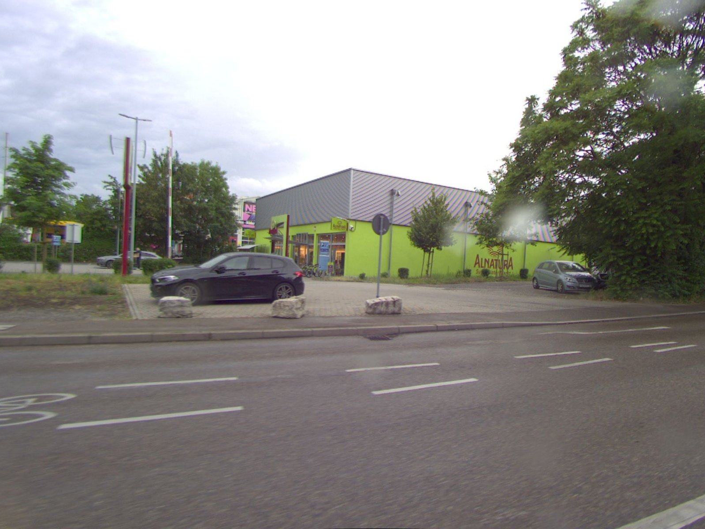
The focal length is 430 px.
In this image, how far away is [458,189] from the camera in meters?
35.7

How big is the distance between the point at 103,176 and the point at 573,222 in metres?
47.8

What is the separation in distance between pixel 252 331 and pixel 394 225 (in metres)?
24.9

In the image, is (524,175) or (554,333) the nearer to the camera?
(554,333)

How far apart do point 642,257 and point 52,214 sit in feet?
89.5

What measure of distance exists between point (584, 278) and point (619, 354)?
581 inches

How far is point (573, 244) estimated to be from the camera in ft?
66.7

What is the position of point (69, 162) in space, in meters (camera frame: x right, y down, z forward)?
(-13.94, -4.83, 22.34)

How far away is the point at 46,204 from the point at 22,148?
2655 mm

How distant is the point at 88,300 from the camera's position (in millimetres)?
11471

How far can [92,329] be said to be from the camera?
26.6ft

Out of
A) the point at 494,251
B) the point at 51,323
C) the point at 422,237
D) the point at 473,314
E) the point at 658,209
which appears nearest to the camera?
the point at 51,323

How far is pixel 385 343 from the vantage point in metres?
7.90

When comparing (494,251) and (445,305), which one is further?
(494,251)

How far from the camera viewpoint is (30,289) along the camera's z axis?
41.3ft

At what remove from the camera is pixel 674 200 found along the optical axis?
16.0 metres

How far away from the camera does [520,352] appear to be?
23.5ft

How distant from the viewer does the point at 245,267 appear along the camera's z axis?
493 inches

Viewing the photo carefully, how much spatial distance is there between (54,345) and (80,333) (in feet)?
1.53

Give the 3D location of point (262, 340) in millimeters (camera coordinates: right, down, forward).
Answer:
(-1728, 1409, 8533)

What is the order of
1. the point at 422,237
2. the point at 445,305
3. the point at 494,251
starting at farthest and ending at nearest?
the point at 494,251
the point at 422,237
the point at 445,305

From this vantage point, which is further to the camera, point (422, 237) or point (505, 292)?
point (422, 237)

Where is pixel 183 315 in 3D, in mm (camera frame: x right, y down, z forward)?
(-3762, 1096, 9943)
